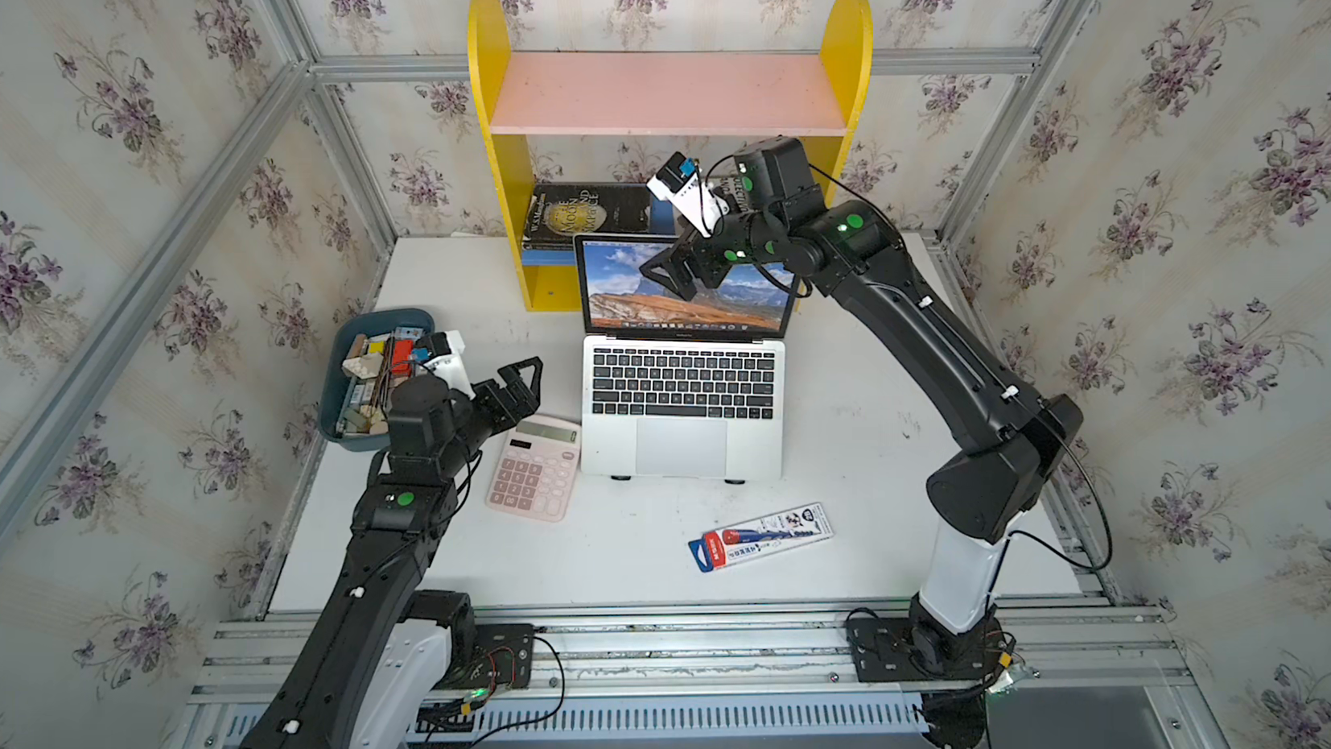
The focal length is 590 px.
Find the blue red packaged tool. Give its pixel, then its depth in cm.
(779, 531), 83.6 cm
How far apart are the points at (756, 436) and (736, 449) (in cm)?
3.6
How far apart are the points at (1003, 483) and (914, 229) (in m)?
0.93
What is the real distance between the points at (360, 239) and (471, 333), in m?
0.32
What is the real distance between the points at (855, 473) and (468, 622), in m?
0.58
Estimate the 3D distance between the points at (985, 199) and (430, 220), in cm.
113.1
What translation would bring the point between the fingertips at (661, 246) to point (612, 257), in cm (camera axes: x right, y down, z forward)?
-6.3, 1.3, 2.2
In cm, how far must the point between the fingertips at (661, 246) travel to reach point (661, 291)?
9.0
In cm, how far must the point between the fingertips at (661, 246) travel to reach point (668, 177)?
13.8
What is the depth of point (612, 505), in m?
0.88
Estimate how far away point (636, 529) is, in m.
0.86
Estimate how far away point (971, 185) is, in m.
1.16
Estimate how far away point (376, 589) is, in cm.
49.6
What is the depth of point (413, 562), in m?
0.53
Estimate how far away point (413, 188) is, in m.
1.18
